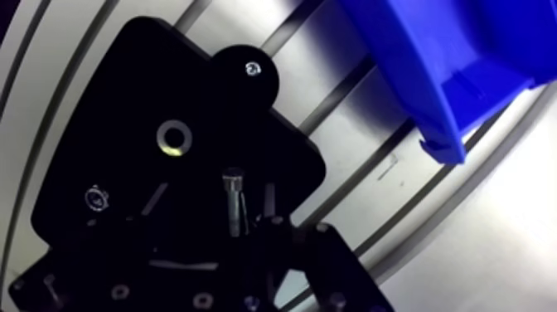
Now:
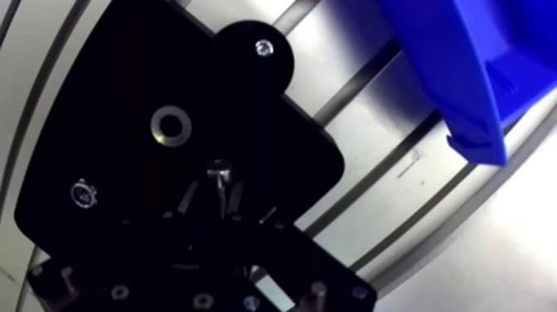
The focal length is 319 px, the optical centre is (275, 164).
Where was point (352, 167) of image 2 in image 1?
[335, 171]
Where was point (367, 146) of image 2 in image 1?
[348, 152]
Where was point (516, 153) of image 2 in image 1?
[493, 154]
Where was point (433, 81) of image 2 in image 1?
[402, 93]
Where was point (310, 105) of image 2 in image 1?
[295, 117]
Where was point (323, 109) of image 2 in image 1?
[307, 120]
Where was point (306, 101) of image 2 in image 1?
[291, 114]
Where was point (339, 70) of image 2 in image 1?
[320, 85]
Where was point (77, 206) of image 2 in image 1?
[90, 209]
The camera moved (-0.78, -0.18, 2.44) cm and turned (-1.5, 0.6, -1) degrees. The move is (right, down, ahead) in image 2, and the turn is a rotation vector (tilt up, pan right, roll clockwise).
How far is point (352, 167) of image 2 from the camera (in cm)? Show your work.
In image 1: (335, 171)
Lens distortion: small
Without the rotation = (335, 171) rotated by (1.5, -0.6, 1) degrees = (331, 164)
Shift in x = 331 - 352 = -21 px
Pixels from centre = 331 - 275 = 56 px
Depth = (focal length * move right - pixels from centre * move ahead) / shift = (319 * (-0.78) - 56 * 2.44) / (-21) = (-248.82 - 136.64) / (-21) = -385.46 / (-21) = 18.4 cm
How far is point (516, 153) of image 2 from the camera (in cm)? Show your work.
In image 1: (493, 154)
Lens distortion: too large to triangulate
Depth by eye ≈ 18.4 cm
